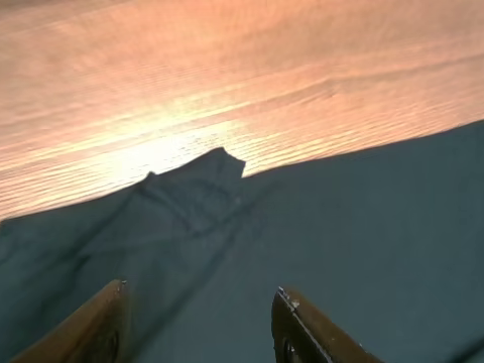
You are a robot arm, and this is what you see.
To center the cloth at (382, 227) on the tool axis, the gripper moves 7.7 in to the right and 5.1 in down.
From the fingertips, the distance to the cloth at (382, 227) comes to 12.8 in.
